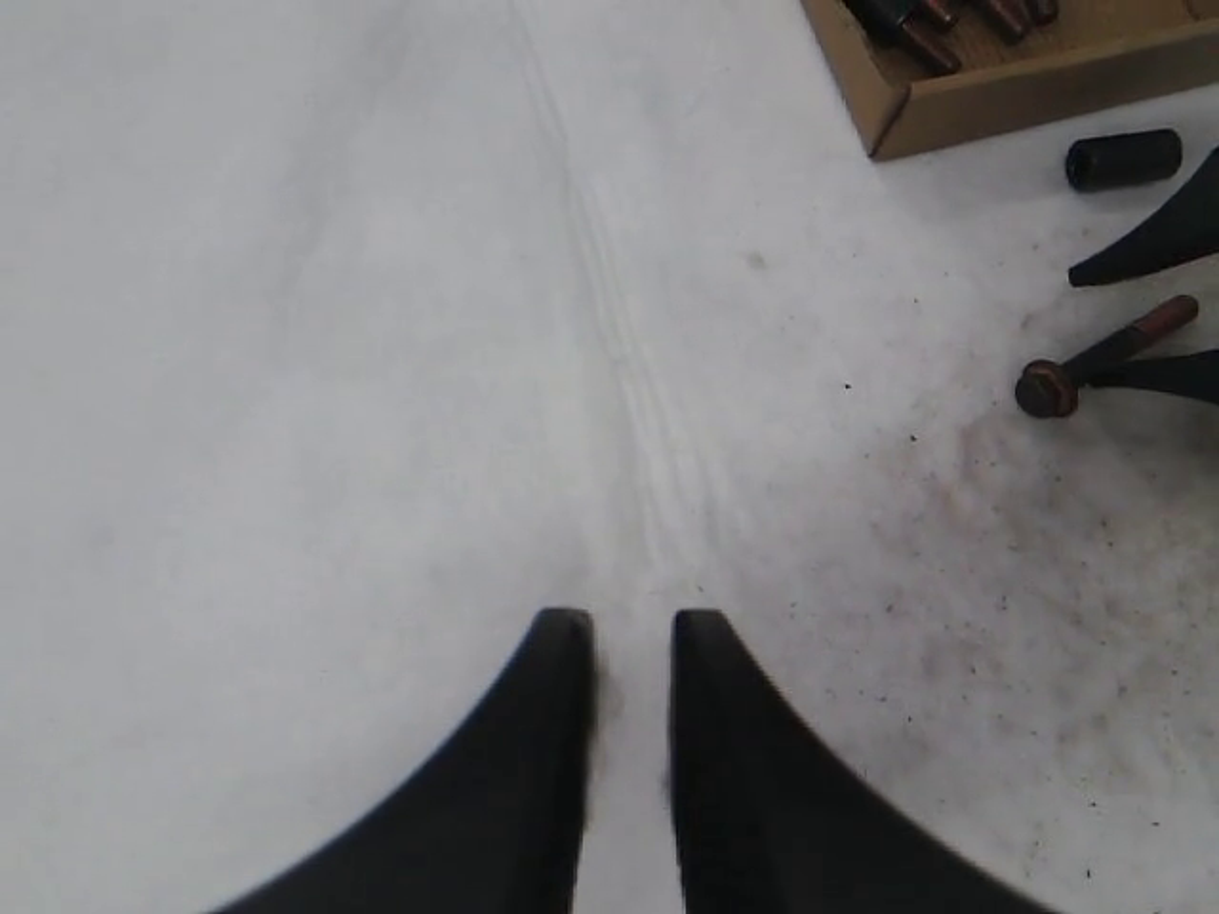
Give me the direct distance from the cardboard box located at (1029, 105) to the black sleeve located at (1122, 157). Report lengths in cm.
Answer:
3.6 centimeters
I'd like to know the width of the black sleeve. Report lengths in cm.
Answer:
1.9 centimeters
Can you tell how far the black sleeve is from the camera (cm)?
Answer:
33.0 centimeters
